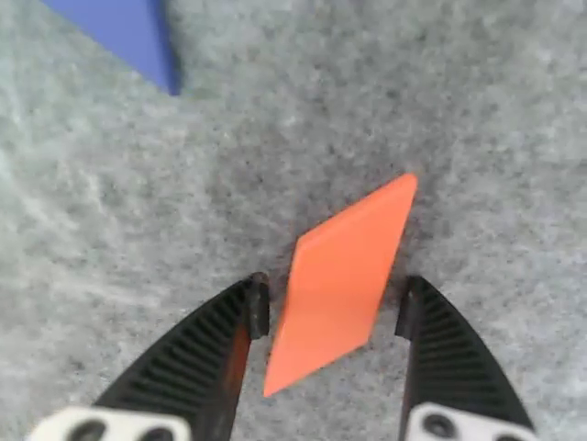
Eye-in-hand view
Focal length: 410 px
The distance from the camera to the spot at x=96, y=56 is 10.2 cm.
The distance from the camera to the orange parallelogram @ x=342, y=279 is 11.4 cm.
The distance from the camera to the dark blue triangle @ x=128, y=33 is 9.3 cm.
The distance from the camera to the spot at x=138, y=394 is 7.9 cm.
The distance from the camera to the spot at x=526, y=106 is 10.7 cm.
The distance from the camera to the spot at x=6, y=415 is 13.3 cm.
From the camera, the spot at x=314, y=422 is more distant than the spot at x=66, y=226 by 2.0 cm.
